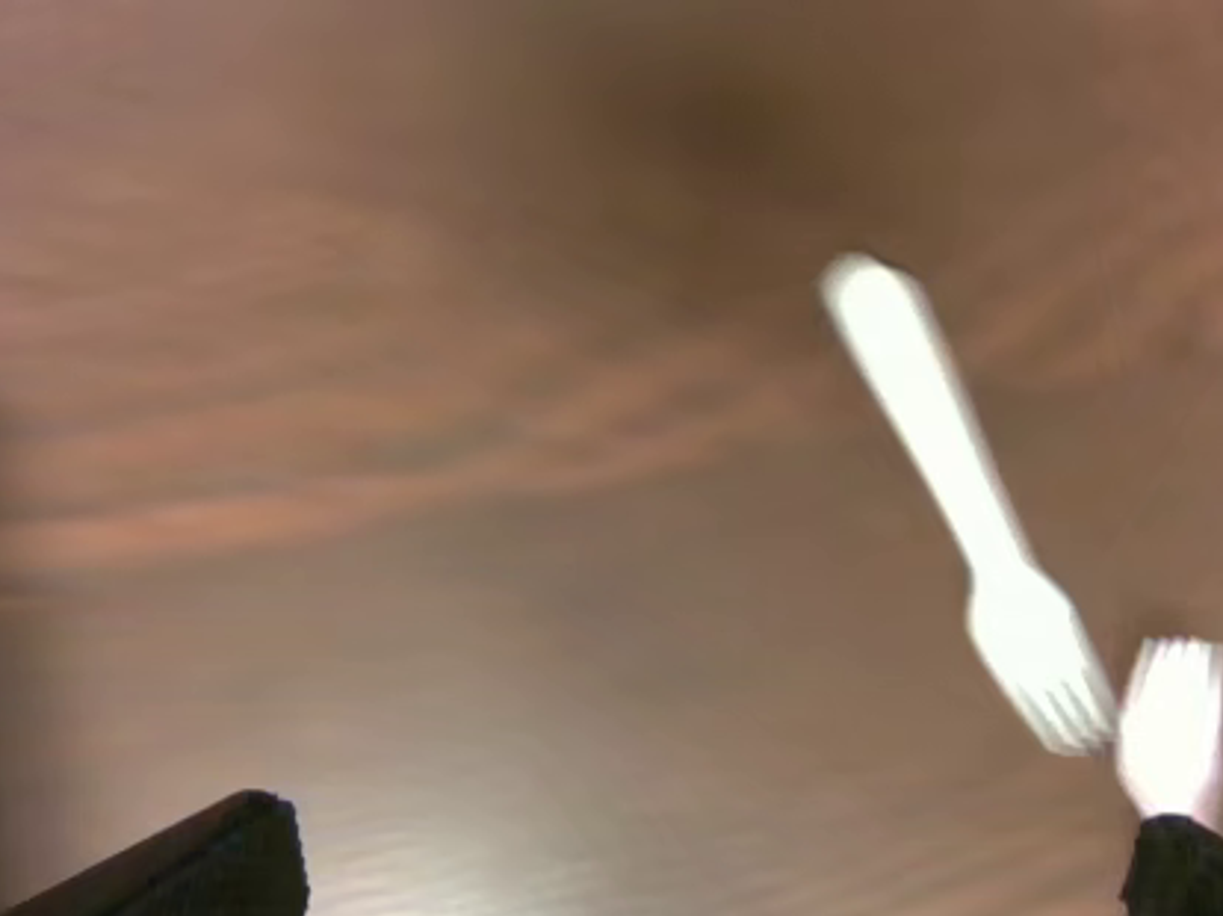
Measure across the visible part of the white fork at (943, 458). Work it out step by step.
Physical size ≈ 17.0 cm
Edges: (848, 259), (1084, 752)
Size in the image = √((1084 − 848)² + (752 − 259)²) = 547 px
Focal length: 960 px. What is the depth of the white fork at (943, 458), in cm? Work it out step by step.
Depth = focal length × physical size / size in the image = 960 × 17.0 / 547 = 29.8 cm
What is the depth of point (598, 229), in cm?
29.3
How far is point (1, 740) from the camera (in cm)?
27.1
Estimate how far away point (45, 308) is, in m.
0.278
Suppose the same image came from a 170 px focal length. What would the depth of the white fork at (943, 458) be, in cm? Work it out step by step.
Depth = focal length × physical size / size in the image = 170 × 17.0 / 547 = 5.3 cm
